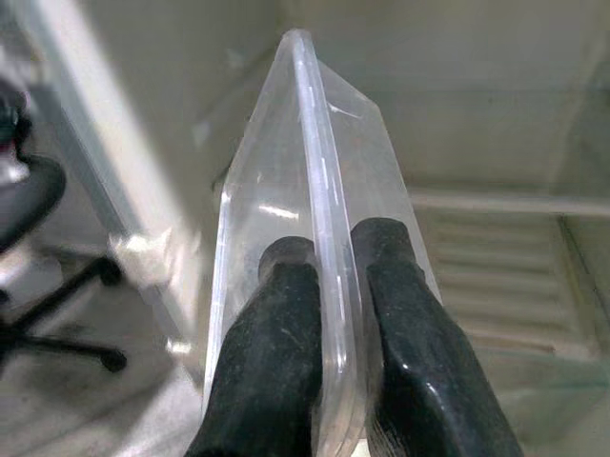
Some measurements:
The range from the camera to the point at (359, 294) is 7.2 cm.
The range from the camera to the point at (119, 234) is 25.0 cm.
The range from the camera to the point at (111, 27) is 20.3 cm.
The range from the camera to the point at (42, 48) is 17.7 cm.
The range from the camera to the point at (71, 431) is 81.9 cm.
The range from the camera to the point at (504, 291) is 40.7 cm.
